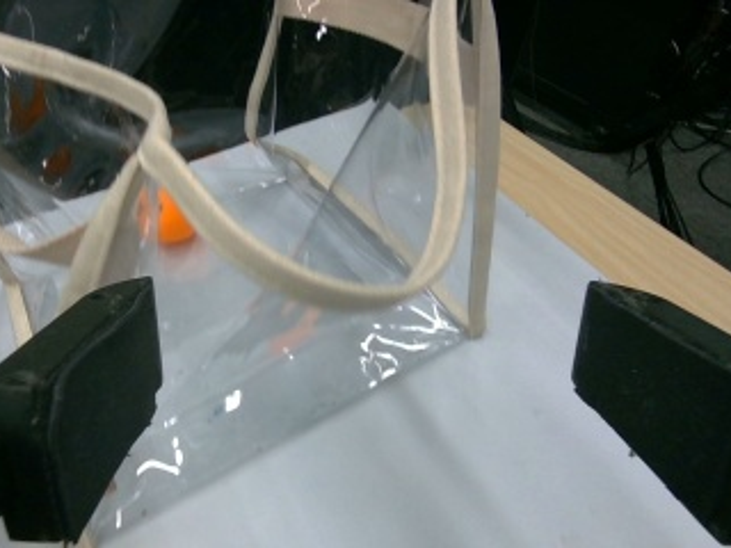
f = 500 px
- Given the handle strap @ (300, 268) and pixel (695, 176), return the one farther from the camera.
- Looks like pixel (695, 176).
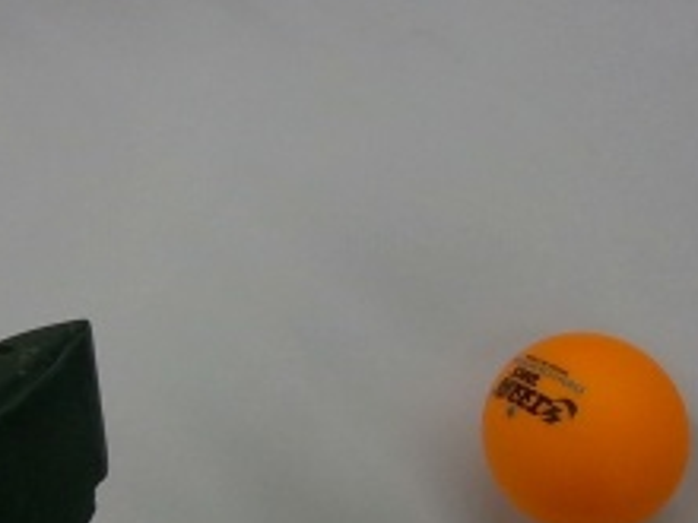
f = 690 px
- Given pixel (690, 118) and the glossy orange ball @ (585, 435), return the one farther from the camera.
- Looks like pixel (690, 118).
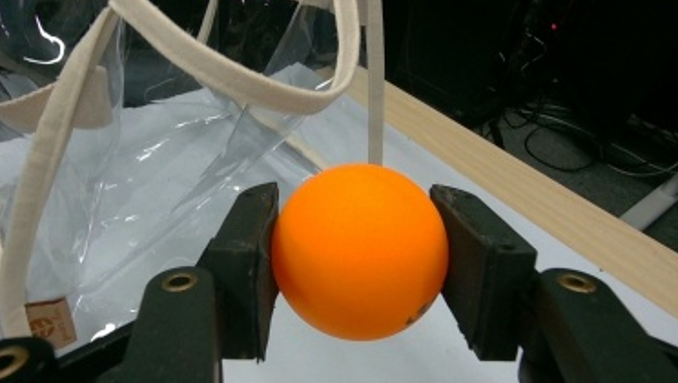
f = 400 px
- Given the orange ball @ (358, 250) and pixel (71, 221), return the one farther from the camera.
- Looks like pixel (71, 221).
